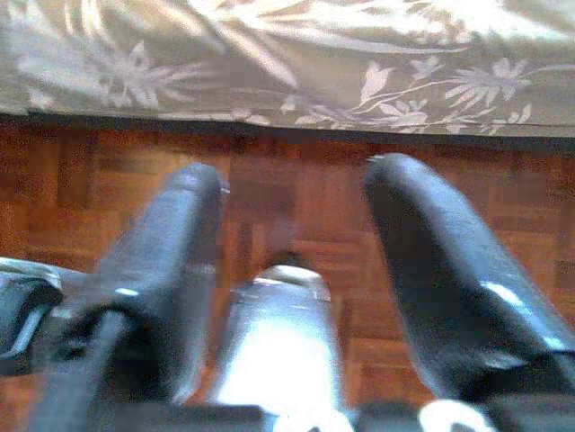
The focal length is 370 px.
range point 107,93 to the floor @ 296,208: 39 centimeters.
the floor @ 296,208 depth (from camera): 70 centimeters.
proximity winner point 139,402 vs point 210,22: Point 139,402.
depth of point 349,234: 70 centimeters.
